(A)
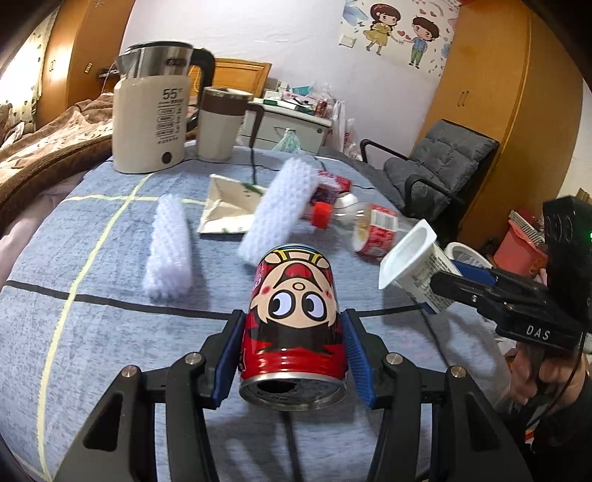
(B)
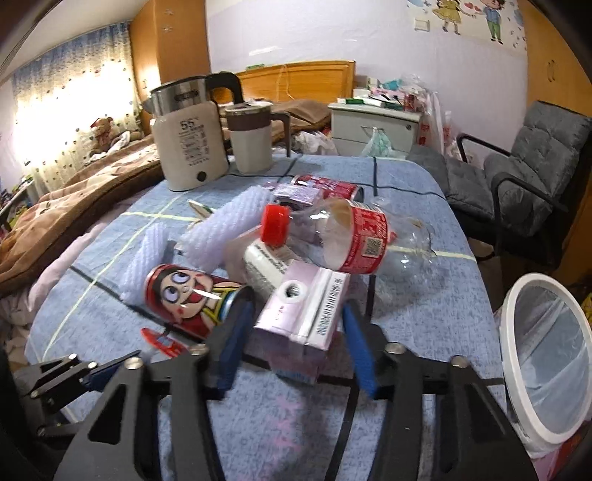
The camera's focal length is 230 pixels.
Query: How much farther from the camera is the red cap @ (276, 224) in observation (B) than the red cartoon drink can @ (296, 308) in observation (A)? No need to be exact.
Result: 0.06 m.
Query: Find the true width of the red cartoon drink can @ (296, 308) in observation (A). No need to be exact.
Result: 0.05 m.
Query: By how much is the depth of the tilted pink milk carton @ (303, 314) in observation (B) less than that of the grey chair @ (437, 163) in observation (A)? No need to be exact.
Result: 0.62 m.
